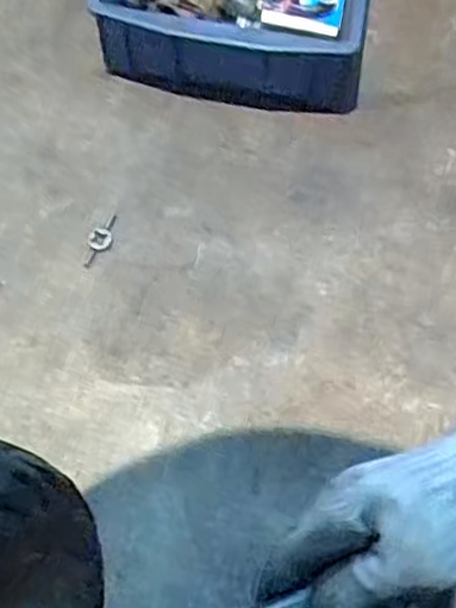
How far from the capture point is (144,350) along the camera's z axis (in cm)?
62.3

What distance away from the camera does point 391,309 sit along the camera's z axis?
0.644 meters

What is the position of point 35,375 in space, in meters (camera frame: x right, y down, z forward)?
(-0.146, 0.054, 0.610)

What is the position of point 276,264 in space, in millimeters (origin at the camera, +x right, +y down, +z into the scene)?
(40, -33, 660)

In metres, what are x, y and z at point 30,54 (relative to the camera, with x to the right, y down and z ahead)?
(-0.191, -0.242, 0.756)

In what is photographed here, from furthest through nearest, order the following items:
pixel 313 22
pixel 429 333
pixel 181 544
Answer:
1. pixel 313 22
2. pixel 429 333
3. pixel 181 544

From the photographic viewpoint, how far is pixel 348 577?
1.284 feet

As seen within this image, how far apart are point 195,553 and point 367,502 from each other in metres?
0.208

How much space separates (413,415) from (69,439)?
10.01 inches

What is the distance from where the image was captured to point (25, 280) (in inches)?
25.42

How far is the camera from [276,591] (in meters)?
0.402

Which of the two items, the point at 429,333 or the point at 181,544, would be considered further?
the point at 429,333

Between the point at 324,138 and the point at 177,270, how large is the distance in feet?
0.618

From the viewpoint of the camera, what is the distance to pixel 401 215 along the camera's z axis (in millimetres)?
680

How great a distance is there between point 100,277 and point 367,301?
8.53 inches

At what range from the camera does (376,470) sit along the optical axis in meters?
0.391

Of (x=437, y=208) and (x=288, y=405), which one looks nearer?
(x=288, y=405)

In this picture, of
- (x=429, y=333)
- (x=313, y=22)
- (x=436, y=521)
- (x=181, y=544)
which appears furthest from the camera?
(x=313, y=22)

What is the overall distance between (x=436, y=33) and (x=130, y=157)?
1.101ft

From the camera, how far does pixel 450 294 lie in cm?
65.7

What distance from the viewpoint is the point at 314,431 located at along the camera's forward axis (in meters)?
0.593

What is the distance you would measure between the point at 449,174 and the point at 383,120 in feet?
0.260

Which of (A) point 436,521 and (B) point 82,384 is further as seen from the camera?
(B) point 82,384
